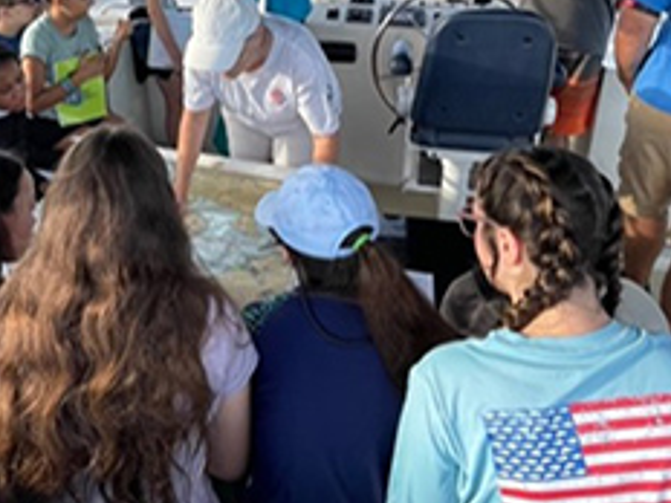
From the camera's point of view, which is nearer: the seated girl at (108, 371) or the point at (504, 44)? seated girl at (108, 371)
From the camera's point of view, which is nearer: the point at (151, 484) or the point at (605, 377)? point at (605, 377)
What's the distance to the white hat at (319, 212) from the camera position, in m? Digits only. 1.64
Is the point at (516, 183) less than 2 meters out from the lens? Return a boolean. True
